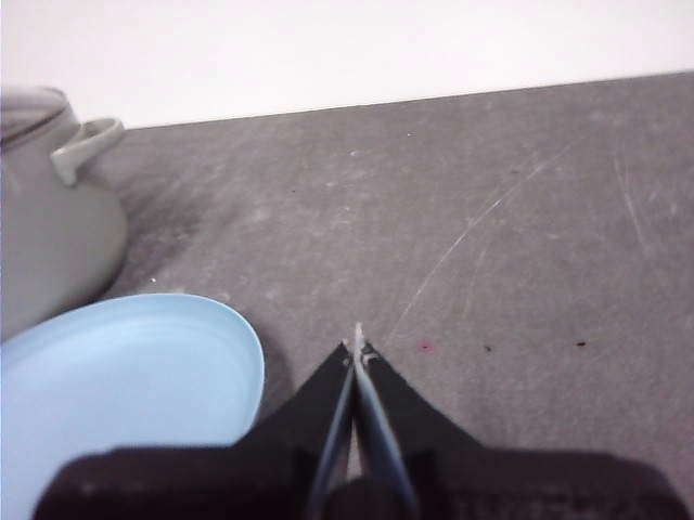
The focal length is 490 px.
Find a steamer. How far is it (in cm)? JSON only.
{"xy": [49, 206], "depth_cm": 32.8}
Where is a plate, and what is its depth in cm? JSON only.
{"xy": [118, 390], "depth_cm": 29.7}
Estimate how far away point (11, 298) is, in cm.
31.3
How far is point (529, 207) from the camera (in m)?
0.424
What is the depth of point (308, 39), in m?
0.699
